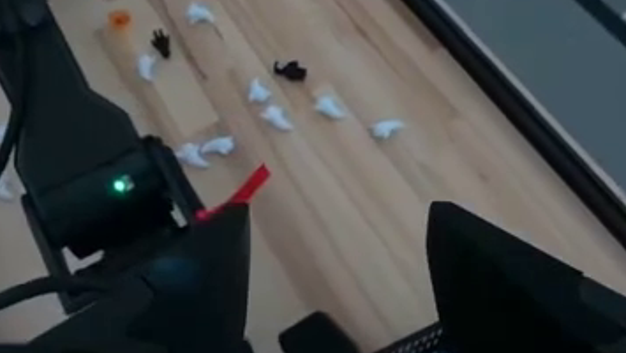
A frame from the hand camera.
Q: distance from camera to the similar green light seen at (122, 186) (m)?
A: Roughly 0.295m.
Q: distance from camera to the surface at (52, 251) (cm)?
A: About 29.8cm from the camera.
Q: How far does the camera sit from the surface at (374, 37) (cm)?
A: Looks like 63.5cm.
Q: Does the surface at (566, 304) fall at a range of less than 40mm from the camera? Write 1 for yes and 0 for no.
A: 0
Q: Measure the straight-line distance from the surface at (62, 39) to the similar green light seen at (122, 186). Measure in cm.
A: Approximately 8.6cm.
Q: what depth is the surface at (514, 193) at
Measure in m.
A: Roughly 0.564m.
